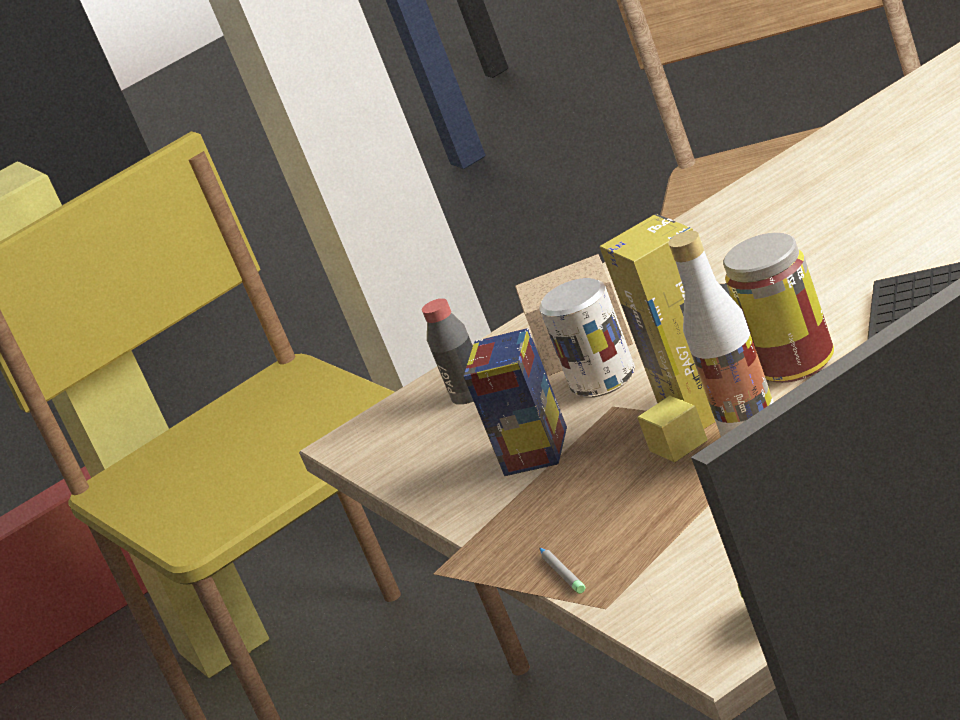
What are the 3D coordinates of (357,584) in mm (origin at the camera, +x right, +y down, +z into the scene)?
(-203, 371, 3943)

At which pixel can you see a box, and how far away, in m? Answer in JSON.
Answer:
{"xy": [515, 402], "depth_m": 2.423}

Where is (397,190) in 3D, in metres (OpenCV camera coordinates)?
(-0.125, -0.257, 3.615)

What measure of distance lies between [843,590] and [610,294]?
81.0 cm

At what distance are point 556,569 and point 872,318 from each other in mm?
455

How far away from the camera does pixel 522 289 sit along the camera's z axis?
265.2cm

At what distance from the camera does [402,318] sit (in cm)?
367.1

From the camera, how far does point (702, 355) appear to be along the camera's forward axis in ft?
7.515

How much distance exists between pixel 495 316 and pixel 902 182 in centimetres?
196.4

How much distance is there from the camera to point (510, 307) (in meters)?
4.660

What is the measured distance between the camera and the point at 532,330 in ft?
8.552

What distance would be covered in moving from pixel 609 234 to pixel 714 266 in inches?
81.65

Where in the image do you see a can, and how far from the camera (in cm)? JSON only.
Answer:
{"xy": [587, 337], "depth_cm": 251.3}

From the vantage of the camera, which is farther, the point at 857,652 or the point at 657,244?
the point at 657,244

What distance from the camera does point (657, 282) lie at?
2339 mm

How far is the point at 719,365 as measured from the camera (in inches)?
90.11

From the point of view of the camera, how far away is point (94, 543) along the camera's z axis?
409.5 centimetres

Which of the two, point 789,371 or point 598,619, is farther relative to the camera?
point 789,371

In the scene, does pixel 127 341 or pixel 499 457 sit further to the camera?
pixel 127 341
